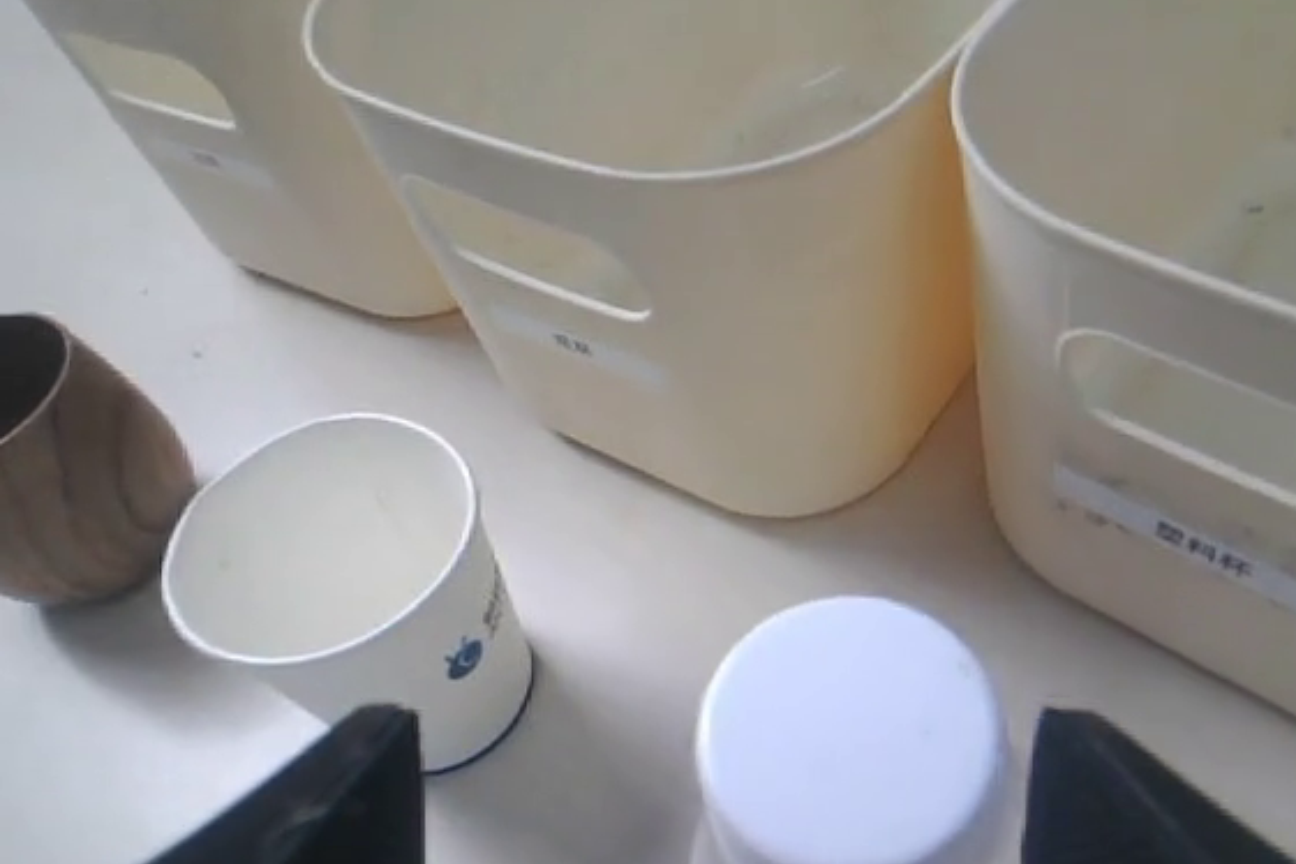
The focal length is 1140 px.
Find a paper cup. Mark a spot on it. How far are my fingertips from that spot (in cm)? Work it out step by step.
Where the fingertips would meet: pixel (730, 785), depth: about 12.0 cm
Paper cup: pixel (349, 578), depth: about 32.6 cm
Ahead = object depth - fingertip depth = 32.6 - 12.0 = 20.6 cm
Right of the fingertips: about -10.9 cm
Down from the fingertips: about -0.4 cm
Distance = sqrt(ahead^2 + right^2 + down^2) = sqrt(20.6^2 + (-10.9)^2 + (-0.4)^2) = 23.3 cm
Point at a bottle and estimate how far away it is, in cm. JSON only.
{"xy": [855, 765], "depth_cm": 13.7}
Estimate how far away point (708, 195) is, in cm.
23.5
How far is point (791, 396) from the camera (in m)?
0.30
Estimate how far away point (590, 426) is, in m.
0.36
